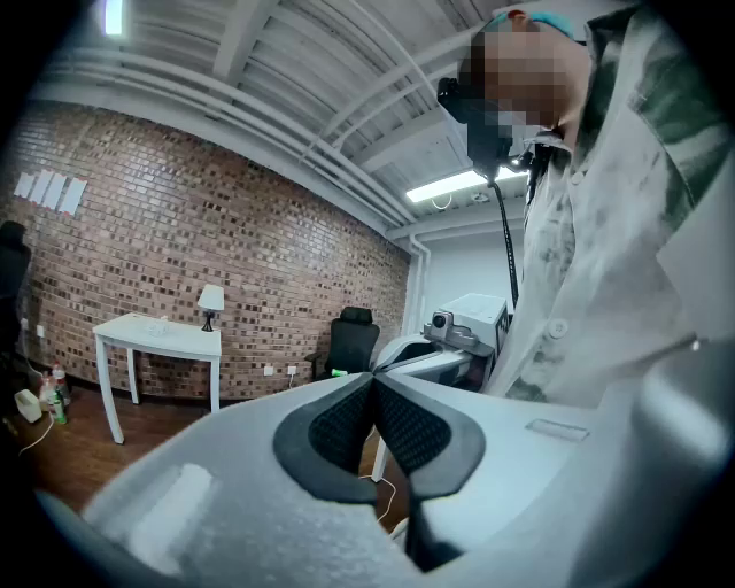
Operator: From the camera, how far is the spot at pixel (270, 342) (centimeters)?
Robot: 150.5 centimeters
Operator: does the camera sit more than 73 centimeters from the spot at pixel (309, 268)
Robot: yep
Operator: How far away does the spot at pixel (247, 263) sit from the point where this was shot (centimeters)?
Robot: 134.3 centimeters
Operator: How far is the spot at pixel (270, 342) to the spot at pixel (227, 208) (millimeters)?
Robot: 1292 millimeters
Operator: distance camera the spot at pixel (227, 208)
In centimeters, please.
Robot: 117.1 centimeters
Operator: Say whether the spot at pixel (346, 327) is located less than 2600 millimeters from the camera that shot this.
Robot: yep
